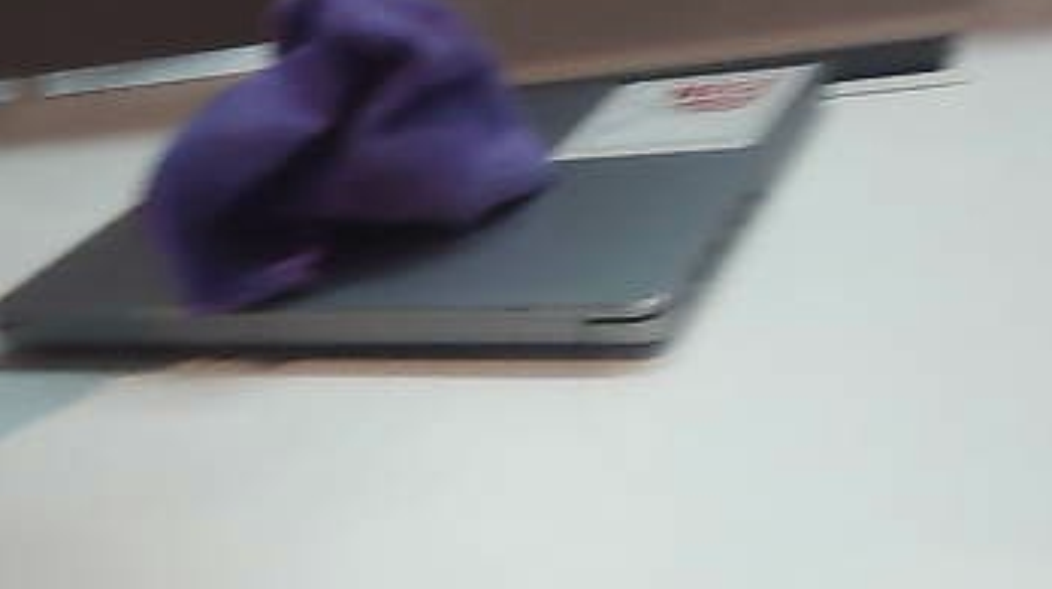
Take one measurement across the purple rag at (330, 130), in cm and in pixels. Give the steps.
Physical span: about 14.9 cm
Edges: (150, 225), (484, 50)
Span in pixels = sqrt((484 - 150)^2 + (225 - 50)^2) = 377 px
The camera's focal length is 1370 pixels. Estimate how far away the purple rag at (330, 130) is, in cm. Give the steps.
Distance = focal length * physical span / span in pixels = 1370 * 14.9 / 377 = 54.1 cm
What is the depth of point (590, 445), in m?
0.43
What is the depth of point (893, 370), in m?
0.42
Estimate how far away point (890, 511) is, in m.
0.36
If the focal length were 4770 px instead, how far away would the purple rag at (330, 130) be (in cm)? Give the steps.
Distance = focal length * physical span / span in pixels = 4770 * 14.9 / 377 = 188.5 cm
